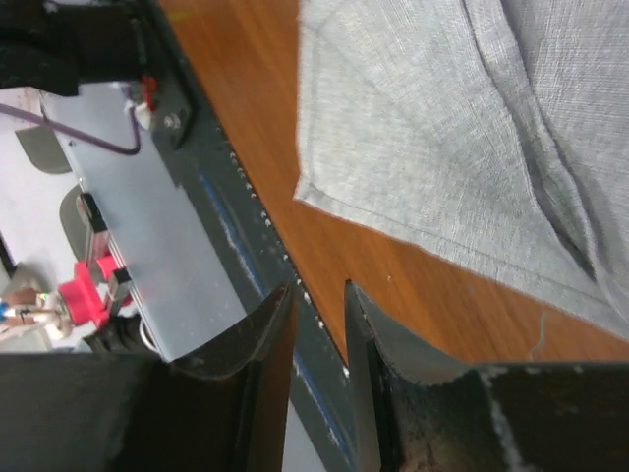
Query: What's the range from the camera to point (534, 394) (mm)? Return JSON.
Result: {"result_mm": 32}
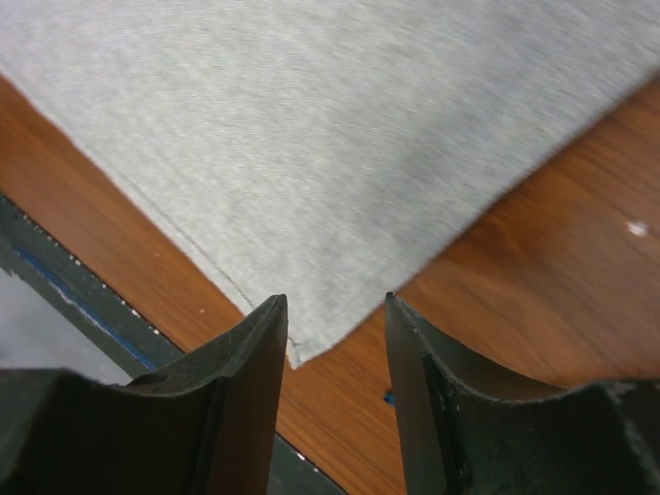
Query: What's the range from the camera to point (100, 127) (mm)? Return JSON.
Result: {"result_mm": 233}
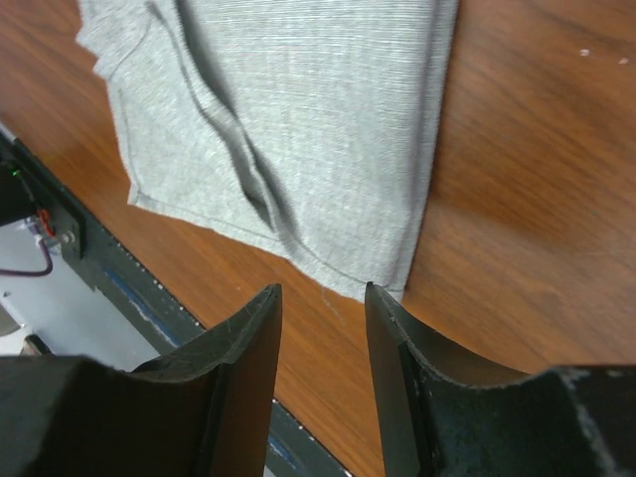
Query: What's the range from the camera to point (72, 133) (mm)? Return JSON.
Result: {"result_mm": 357}
